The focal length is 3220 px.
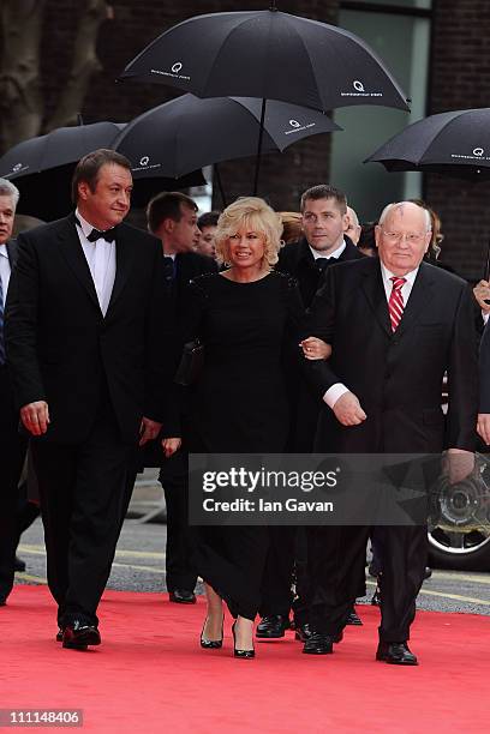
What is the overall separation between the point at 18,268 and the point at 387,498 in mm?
1840

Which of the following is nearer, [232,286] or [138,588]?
[232,286]

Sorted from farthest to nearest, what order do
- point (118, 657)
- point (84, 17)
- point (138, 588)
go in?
point (84, 17) > point (138, 588) > point (118, 657)

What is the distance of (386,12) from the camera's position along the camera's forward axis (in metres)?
31.7

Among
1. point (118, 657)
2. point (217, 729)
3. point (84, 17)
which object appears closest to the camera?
point (217, 729)

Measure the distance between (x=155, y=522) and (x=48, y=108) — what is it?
5860 millimetres

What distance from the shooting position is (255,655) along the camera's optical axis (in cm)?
1347

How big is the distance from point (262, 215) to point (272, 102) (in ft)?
14.4

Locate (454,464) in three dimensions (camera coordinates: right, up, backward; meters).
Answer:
(0.86, -0.40, -13.16)

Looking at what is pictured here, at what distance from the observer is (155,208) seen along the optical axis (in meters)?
17.4

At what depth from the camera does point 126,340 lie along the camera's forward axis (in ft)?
44.7

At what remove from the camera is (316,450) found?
1366 centimetres

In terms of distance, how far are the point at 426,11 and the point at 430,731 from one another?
2181 centimetres

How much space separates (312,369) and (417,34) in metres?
18.8

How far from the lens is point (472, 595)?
60.7 feet

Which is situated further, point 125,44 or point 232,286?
point 125,44

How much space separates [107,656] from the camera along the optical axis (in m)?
13.1

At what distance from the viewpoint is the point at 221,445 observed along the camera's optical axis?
13.6m

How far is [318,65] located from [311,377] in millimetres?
2261

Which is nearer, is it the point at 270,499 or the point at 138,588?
the point at 270,499

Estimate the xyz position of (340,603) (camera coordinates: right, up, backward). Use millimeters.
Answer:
(405, -1007, -13685)

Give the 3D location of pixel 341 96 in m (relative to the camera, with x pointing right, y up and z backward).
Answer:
(0.45, 1.26, -14.97)

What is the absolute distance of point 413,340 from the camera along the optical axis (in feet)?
43.6
